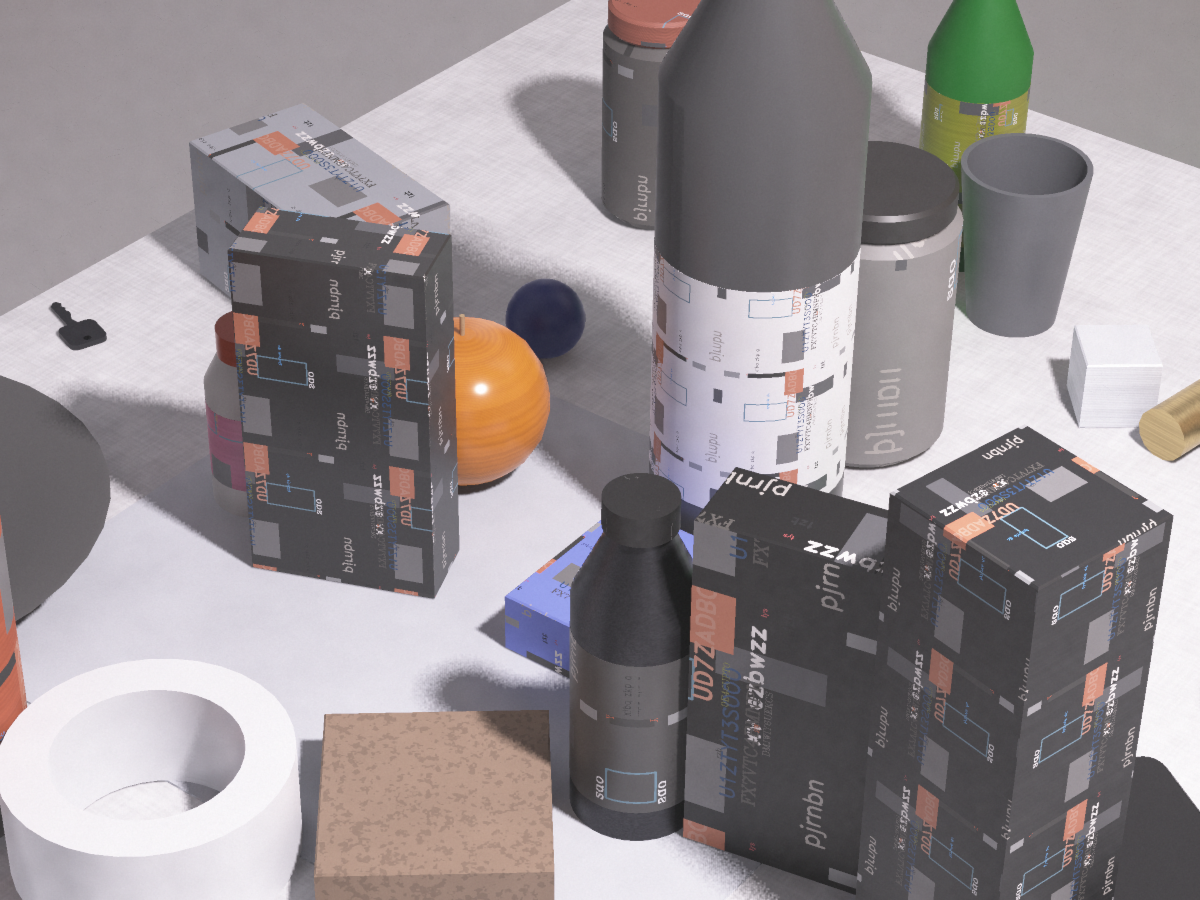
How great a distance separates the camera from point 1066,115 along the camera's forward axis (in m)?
3.015

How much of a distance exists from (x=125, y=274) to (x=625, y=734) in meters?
0.502

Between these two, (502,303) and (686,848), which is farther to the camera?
(502,303)

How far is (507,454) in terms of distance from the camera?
4.189 ft

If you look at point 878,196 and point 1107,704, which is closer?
point 1107,704

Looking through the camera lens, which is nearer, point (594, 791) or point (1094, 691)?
point (1094, 691)

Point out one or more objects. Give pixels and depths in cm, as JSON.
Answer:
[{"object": "ball", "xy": [546, 317], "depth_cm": 137.2}, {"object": "box", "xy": [347, 399], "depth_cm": 118.7}]

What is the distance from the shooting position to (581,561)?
1213mm

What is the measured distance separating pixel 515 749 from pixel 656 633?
0.103 meters

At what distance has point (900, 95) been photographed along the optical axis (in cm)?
163.0

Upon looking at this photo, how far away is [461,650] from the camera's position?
3.966 ft

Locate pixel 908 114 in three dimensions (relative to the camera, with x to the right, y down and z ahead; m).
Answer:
(0.178, -0.193, 1.611)

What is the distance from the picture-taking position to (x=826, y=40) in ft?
3.665

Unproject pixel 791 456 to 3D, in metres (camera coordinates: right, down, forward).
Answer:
(0.083, 0.003, 1.209)

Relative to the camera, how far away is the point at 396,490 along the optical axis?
1208mm

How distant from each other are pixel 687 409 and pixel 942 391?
0.169 metres

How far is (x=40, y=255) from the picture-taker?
2760 mm

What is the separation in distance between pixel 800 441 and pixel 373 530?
0.625 feet
